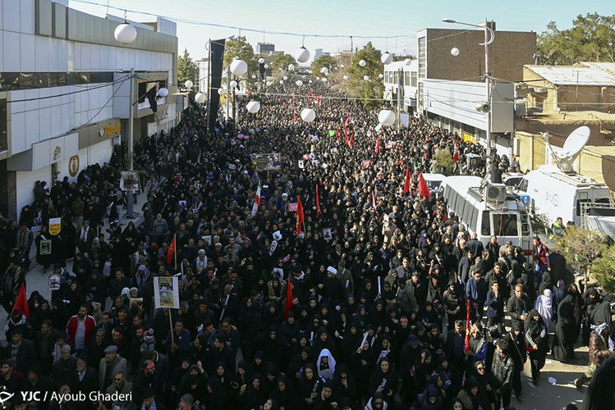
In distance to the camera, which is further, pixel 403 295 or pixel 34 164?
pixel 34 164

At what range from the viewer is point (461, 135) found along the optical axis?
3843 centimetres

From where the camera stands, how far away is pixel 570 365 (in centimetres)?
1040

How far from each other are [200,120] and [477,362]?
39387 millimetres

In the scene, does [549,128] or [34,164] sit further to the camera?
[549,128]

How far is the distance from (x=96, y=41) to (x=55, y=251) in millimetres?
14593

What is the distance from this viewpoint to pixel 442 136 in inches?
1389

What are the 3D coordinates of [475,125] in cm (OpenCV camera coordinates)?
(852, -401, 3296)

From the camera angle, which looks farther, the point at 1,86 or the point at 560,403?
the point at 1,86

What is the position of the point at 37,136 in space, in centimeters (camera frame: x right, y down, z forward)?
(-806, -205, 1933)

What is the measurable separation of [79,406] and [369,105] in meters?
54.0

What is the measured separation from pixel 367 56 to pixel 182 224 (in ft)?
165

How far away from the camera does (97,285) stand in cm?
1056

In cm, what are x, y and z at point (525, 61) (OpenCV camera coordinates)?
(1633, -1072, 4868)

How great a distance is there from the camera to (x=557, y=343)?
10.5 m

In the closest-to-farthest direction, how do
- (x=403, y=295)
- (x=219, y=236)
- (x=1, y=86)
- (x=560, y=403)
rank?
(x=560, y=403) < (x=403, y=295) < (x=219, y=236) < (x=1, y=86)

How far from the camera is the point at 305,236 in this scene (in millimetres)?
14705

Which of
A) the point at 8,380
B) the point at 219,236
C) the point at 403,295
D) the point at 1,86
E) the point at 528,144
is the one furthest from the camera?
the point at 528,144

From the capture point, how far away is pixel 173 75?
44.6 m

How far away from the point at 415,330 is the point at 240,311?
2688mm

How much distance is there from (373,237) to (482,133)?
2174 cm

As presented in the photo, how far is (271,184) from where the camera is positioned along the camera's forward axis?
21.3m

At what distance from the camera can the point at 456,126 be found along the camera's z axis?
133ft
